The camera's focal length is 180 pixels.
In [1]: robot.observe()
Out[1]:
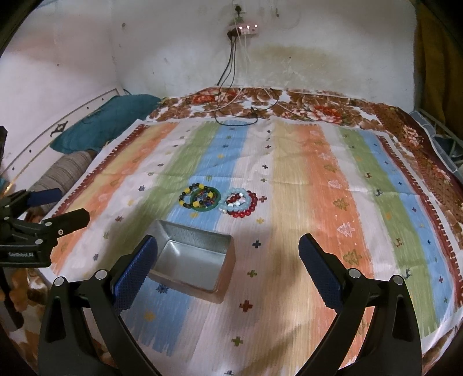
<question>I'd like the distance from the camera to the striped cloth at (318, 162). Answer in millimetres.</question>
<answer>472 millimeters</answer>
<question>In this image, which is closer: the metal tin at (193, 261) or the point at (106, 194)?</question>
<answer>The metal tin at (193, 261)</answer>
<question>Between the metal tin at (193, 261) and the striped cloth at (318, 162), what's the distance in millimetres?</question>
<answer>424 millimeters</answer>
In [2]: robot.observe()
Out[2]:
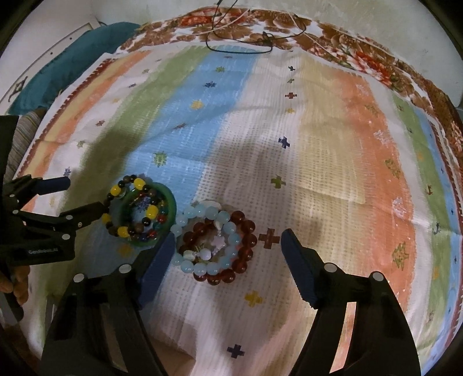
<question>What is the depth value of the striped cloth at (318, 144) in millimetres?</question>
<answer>205 millimeters</answer>
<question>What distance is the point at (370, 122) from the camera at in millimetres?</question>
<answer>235 millimeters</answer>
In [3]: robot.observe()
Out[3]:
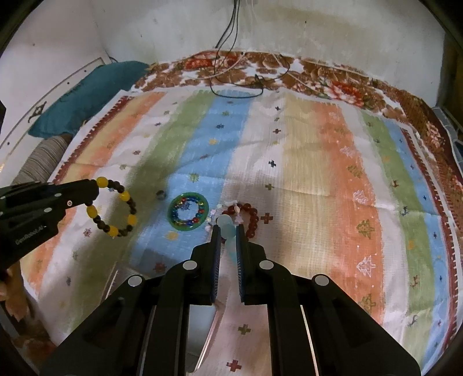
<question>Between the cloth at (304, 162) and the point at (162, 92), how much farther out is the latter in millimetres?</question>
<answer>259 millimeters</answer>
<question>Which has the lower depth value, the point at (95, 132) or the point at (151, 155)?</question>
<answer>The point at (151, 155)</answer>
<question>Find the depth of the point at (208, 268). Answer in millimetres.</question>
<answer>78 millimeters</answer>
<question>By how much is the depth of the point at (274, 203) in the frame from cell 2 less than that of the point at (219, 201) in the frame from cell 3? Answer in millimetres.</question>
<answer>126 millimeters</answer>
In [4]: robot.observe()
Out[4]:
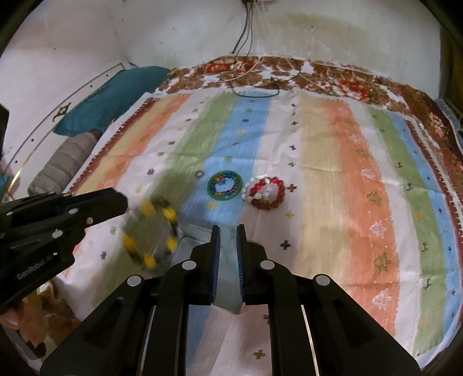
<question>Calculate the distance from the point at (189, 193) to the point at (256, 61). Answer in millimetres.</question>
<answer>795 millimeters</answer>
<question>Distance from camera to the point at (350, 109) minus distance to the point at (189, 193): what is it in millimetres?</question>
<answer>130 millimeters</answer>
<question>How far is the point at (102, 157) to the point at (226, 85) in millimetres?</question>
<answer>576 millimeters</answer>
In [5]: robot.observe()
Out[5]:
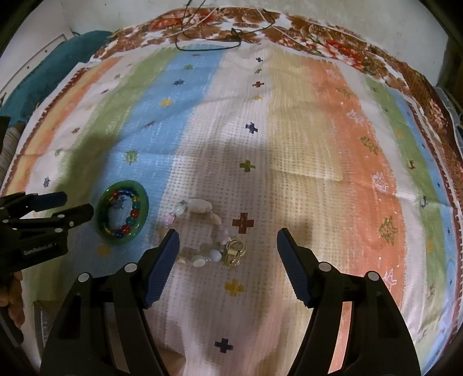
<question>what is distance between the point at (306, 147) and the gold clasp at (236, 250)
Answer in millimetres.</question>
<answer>143 millimeters</answer>
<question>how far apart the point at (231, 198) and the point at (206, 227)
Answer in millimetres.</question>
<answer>36 millimeters</answer>
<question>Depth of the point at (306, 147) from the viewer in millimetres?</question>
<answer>198 millimeters</answer>
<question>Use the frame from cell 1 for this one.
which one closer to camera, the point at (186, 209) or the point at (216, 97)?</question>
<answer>The point at (186, 209)</answer>
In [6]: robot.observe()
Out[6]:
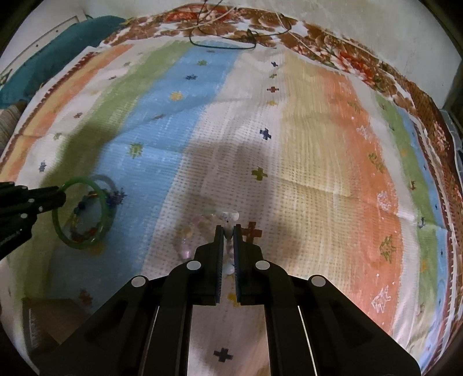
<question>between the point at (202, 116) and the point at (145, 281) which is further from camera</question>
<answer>The point at (202, 116)</answer>
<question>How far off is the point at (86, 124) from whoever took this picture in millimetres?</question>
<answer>199 millimeters</answer>
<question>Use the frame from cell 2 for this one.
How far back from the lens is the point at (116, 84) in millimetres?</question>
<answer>314 millimeters</answer>
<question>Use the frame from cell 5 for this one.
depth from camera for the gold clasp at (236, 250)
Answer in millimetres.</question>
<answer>147 millimeters</answer>
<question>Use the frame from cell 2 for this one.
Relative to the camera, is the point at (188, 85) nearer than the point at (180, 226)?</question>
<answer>No</answer>
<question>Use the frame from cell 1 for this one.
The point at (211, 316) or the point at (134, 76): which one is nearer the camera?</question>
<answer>The point at (211, 316)</answer>
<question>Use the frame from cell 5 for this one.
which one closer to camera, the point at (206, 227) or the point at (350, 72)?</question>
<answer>The point at (206, 227)</answer>
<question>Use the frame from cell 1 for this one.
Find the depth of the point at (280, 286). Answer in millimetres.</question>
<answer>241 millimeters</answer>
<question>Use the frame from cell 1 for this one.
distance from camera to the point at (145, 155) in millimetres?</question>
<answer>589 millimeters</answer>
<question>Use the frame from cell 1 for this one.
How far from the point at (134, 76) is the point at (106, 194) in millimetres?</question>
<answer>1017 millimeters</answer>
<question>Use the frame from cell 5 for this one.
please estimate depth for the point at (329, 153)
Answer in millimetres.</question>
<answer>195 millimeters</answer>
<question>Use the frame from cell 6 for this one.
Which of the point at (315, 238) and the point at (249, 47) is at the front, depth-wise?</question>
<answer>The point at (315, 238)</answer>
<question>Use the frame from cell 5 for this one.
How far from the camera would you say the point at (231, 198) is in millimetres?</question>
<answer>168 millimeters</answer>
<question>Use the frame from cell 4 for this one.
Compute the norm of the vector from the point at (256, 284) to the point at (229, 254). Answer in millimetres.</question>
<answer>200 millimeters</answer>
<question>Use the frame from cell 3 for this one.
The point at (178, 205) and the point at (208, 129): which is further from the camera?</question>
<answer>The point at (208, 129)</answer>
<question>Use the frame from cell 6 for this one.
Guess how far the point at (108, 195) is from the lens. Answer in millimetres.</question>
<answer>158 millimeters</answer>
